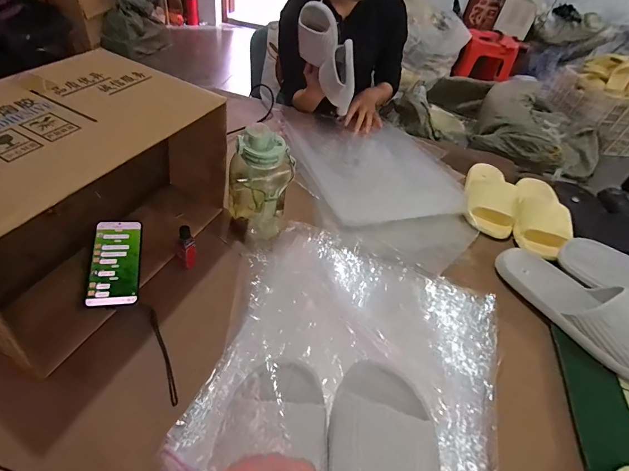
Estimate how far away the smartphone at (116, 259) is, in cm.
56.9
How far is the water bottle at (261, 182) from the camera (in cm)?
60.8
